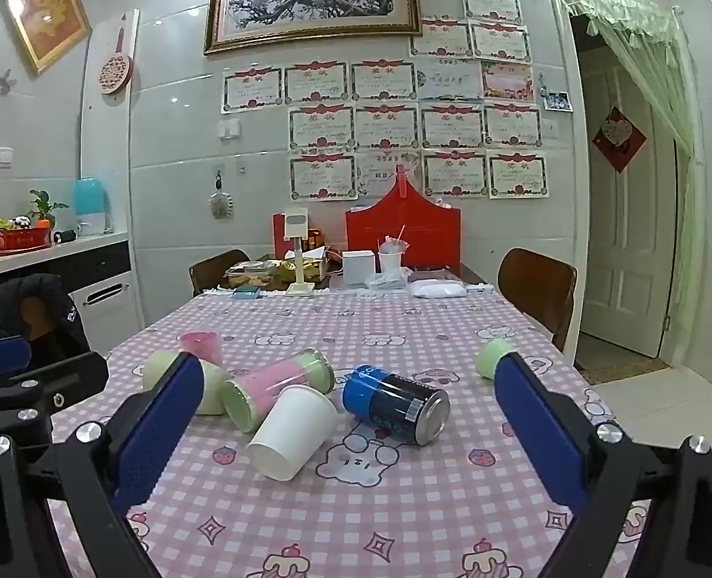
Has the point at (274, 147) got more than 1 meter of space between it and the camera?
yes
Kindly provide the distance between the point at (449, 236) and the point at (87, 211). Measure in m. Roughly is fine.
1.6 meters
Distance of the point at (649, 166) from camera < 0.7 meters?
no
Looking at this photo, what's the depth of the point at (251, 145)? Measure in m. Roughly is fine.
1.4 meters
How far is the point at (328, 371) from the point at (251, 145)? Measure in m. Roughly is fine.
1.3 meters
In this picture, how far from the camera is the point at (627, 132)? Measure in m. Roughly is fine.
1.7 meters
